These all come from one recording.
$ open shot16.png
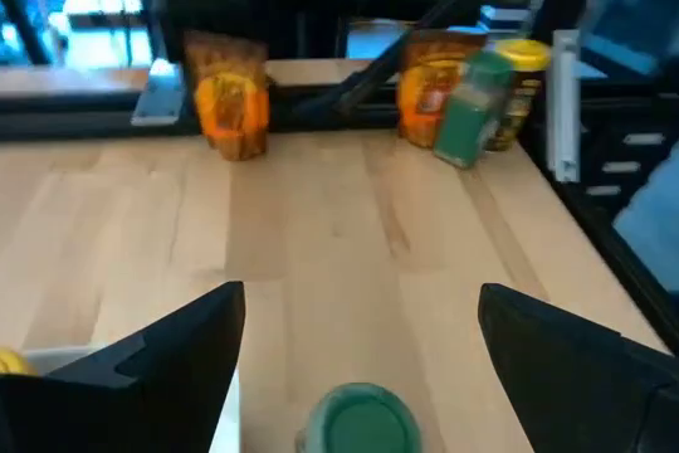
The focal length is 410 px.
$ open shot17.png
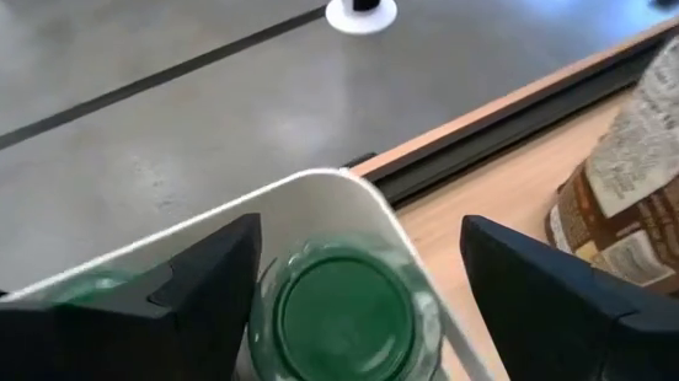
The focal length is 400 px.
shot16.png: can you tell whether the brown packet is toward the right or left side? Left.
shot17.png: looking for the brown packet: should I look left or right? Right.
